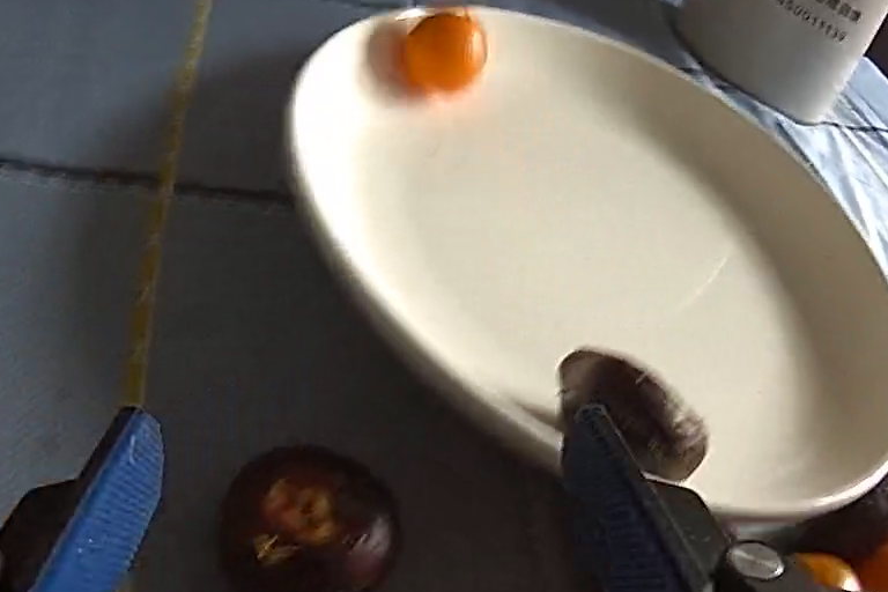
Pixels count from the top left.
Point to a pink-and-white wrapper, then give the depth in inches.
This image doesn't seem to have a pink-and-white wrapper in it.
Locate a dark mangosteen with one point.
310,526
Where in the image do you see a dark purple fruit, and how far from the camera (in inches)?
636,411, 6 inches
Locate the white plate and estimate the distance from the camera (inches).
601,220, 11 inches
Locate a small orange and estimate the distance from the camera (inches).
444,51, 11 inches
